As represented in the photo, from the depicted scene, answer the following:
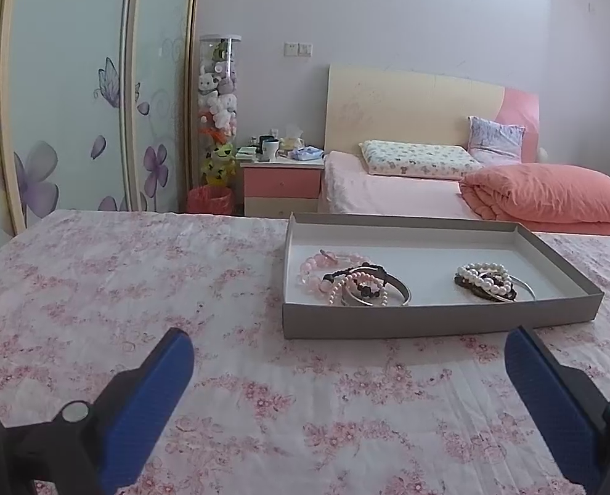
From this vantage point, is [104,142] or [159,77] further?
[159,77]

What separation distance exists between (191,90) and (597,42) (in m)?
3.014

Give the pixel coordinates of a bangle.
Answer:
(491, 282)

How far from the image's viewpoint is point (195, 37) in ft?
6.697

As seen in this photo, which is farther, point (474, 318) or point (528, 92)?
point (528, 92)

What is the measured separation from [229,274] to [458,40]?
2374 mm

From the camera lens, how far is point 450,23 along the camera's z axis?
6.521ft

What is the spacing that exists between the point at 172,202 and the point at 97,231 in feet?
5.673

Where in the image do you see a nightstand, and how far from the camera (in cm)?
[281, 186], 209.0 cm

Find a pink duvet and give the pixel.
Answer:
(543, 195)

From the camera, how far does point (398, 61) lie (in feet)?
6.926

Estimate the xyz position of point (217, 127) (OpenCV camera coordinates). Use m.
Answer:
(-0.525, -0.689, 2.098)

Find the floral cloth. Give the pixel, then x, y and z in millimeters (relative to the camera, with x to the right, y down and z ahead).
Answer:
(291, 441), at (-11, 120, 213)

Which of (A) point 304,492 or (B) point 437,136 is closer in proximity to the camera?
(A) point 304,492

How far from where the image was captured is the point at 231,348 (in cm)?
29.2

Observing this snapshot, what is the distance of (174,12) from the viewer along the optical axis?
5.592 feet

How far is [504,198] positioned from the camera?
125.6 centimetres

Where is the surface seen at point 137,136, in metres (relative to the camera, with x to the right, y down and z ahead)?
(-0.773, -0.484, 1.547)

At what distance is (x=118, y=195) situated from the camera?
147.0cm

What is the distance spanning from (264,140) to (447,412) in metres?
2.066

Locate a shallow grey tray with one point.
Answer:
(439, 321)

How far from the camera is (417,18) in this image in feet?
6.520
